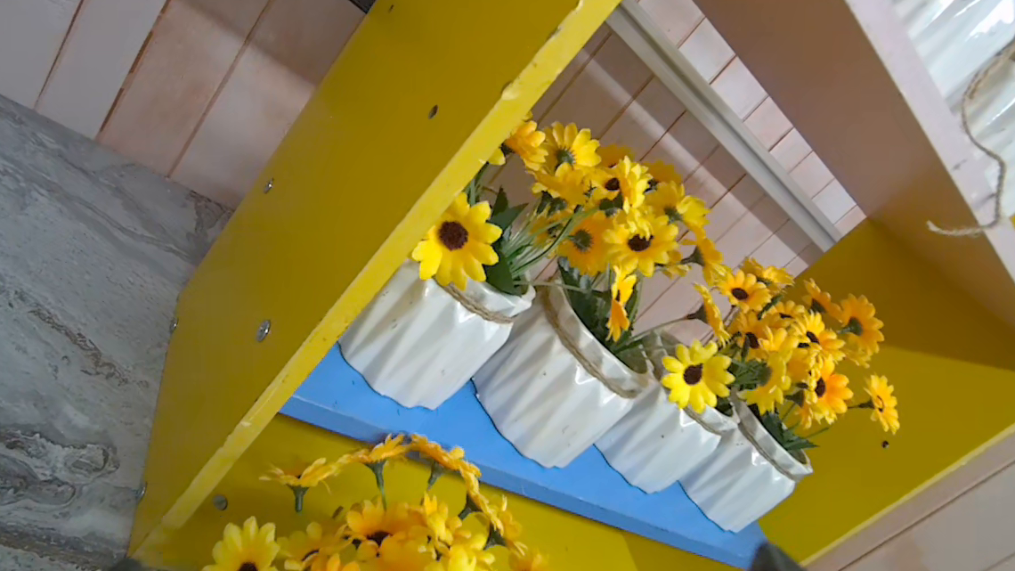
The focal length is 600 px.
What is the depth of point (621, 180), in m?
0.28
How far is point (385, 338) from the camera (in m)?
0.30
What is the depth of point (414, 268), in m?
0.29
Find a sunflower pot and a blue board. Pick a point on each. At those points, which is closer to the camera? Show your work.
Sunflower pot: at (738, 485), depth ~ 46.4 cm
Blue board: at (334, 403), depth ~ 28.1 cm
Depths: 28.1 < 46.4
Closer to the camera: blue board
